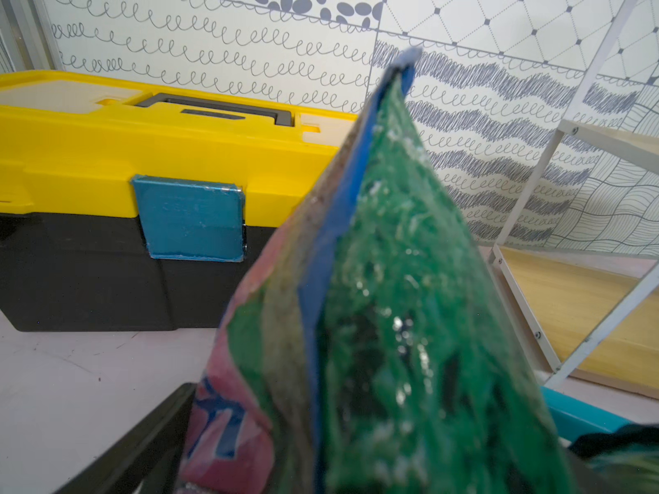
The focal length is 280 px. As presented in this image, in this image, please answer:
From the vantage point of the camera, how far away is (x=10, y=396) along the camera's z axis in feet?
0.693

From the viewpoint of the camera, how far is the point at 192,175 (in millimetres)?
179

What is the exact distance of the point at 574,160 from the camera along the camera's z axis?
45.6 cm

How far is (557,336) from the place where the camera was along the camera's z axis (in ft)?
0.943

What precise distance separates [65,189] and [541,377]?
0.418 meters

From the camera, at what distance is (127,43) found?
331mm

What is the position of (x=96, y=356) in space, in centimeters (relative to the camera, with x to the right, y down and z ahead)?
(-19.9, 8.8, 24.2)

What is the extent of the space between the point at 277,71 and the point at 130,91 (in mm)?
177

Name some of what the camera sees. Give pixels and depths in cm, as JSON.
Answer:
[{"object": "yellow-and-black toolbox", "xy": [71, 150], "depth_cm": 16.5}]

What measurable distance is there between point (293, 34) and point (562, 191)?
19.98 inches

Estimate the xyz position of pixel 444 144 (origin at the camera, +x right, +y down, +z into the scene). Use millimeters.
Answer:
(178, -150, 425)

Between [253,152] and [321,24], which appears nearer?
[253,152]

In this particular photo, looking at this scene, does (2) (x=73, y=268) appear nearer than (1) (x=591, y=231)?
Yes

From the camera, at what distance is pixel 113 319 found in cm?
24.8

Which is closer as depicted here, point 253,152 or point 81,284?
point 253,152

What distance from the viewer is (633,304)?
0.687 ft

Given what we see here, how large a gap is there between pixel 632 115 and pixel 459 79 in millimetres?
301

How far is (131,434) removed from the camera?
71mm
